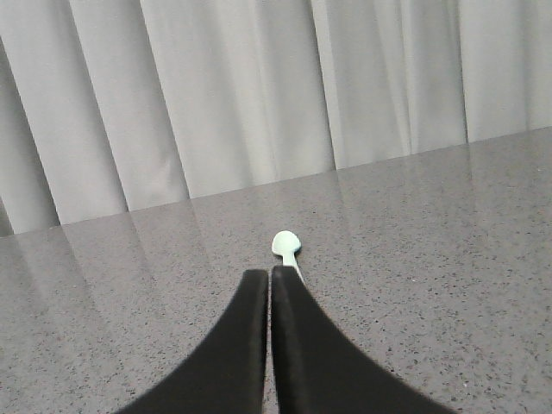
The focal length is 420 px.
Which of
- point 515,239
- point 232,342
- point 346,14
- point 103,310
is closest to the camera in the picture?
point 232,342

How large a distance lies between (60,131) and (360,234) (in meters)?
0.577

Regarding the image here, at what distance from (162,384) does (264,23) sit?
0.698 metres

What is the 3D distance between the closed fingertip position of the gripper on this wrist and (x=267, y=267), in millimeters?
343

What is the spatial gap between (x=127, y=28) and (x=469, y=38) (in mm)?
564

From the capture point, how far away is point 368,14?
71.5 centimetres

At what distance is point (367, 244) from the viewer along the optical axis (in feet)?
1.511

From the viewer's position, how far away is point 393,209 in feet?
1.770

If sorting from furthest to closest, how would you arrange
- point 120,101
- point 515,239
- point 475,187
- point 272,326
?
point 120,101, point 475,187, point 515,239, point 272,326

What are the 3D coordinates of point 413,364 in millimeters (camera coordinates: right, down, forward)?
(98, 115, 283)

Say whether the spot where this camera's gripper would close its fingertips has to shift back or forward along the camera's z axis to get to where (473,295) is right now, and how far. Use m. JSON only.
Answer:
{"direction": "forward", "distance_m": 0.218}

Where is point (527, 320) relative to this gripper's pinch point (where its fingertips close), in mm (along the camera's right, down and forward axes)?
(182, 61, 178)

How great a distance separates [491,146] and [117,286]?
604 millimetres

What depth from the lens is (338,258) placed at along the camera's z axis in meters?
0.446

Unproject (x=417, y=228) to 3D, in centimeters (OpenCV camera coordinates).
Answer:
(16.8, 4.4, 47.1)

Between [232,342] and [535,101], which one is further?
[535,101]

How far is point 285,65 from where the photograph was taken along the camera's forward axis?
72.6 cm

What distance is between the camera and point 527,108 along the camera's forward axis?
28.99 inches

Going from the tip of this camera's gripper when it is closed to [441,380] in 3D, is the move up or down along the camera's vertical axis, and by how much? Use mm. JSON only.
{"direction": "down", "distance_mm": 88}

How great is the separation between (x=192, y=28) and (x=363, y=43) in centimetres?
28.8

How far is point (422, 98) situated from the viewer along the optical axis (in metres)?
0.727

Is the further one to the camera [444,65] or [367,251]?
[444,65]

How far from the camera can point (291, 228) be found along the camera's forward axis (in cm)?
55.2

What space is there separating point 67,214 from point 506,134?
80.9cm

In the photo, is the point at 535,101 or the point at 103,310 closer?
the point at 103,310

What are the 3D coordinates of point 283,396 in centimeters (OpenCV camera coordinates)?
(0.4, 4.2, 8.8)

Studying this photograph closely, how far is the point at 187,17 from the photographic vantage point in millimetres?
715
